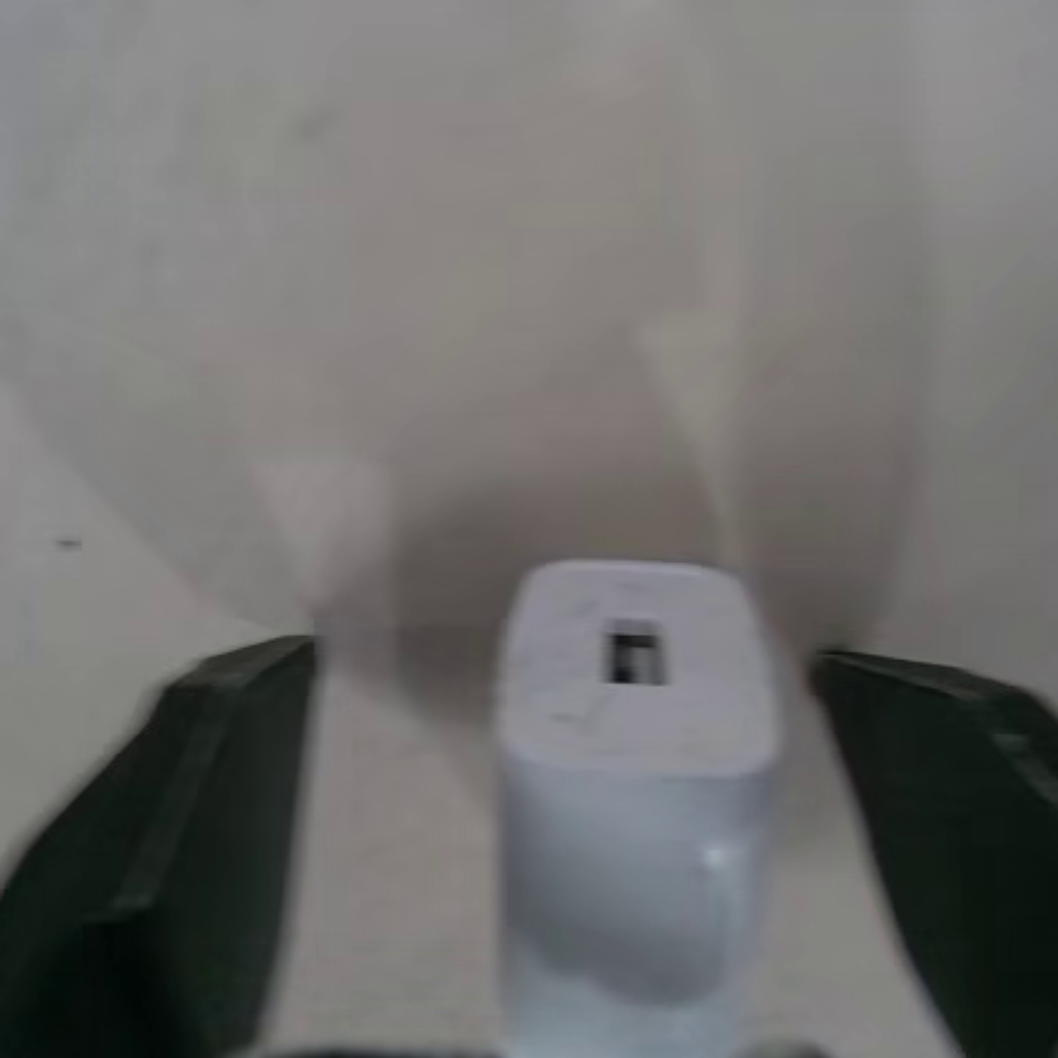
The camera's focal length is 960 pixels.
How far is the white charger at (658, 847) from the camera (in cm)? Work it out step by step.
Real size ~ 2.2 cm
Opposite edges: (501, 847), (764, 847)
Apparent size = 764 - 501 = 263 px
Depth = focal length * real size / apparent size = 960 * 2.2 / 263 = 8.0 cm
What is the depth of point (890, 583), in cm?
10.3
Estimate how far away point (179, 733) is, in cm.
7.4
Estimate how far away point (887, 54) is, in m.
0.085
